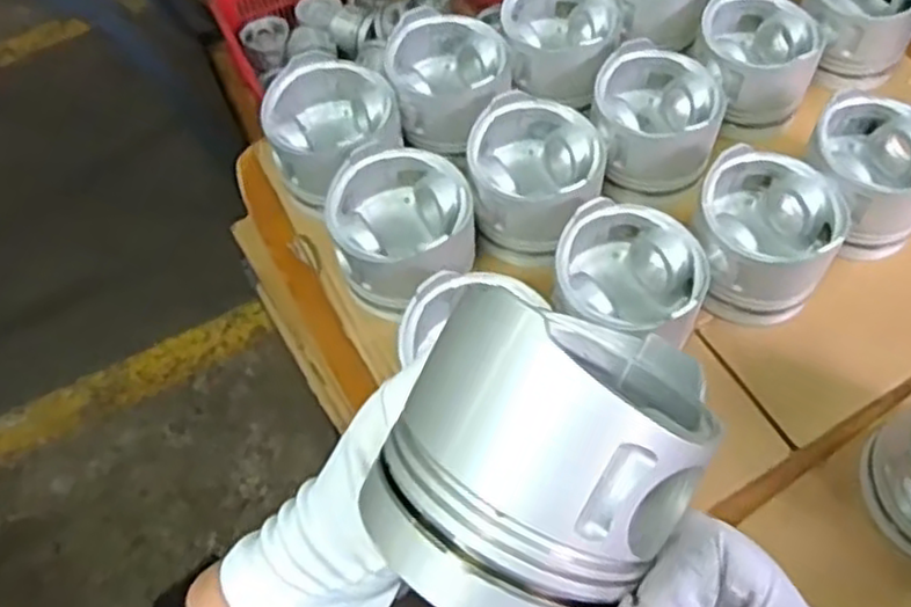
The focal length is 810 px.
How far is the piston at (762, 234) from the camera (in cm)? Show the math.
Edges: (770, 152), (770, 325)
Physical size: about 13.0 cm
Size in pixels = 325 - 152 = 173 px
Distance from the camera = focal length * physical size / size in pixels = 810 * 13.0 / 173 = 60.9 cm
